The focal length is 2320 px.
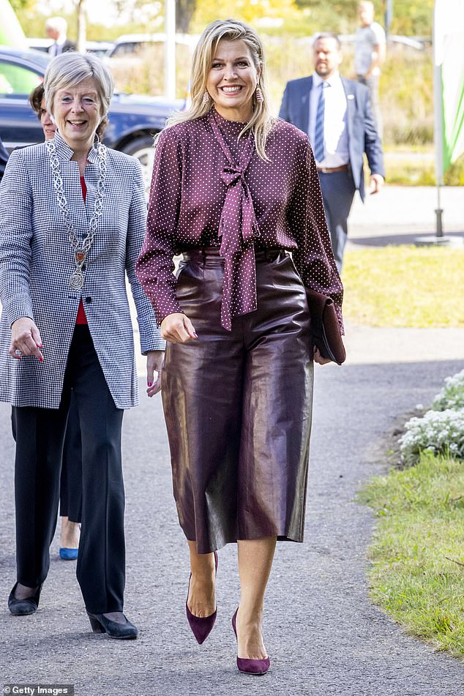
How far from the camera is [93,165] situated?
27.7 feet

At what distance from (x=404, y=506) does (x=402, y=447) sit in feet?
5.36

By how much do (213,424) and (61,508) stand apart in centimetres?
270

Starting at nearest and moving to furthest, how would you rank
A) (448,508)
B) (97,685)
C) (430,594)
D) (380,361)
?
1. (97,685)
2. (430,594)
3. (448,508)
4. (380,361)

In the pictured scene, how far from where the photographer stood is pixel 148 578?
937cm

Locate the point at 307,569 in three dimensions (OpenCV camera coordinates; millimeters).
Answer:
(313, 916, 9586)

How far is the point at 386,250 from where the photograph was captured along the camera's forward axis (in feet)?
90.2

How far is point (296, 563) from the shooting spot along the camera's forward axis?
9758 millimetres

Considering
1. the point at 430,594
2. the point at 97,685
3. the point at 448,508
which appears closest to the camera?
the point at 97,685

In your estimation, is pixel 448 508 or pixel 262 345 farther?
pixel 448 508

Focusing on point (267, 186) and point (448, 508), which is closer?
point (267, 186)

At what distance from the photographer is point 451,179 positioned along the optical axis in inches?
1700

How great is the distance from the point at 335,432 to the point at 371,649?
633 cm

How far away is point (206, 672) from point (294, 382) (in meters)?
0.98

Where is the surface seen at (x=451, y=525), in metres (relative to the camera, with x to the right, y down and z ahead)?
(0.97, 0.78, 10.20)

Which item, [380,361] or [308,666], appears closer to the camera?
[308,666]

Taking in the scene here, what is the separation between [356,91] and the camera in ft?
62.7

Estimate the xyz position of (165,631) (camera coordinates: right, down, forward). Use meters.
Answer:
(-0.24, 1.01, 8.24)

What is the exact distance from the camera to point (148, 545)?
1022 centimetres

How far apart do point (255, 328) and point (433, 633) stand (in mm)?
1328

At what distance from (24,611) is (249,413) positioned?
154cm

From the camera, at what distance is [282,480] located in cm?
737

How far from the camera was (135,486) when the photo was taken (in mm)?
12047
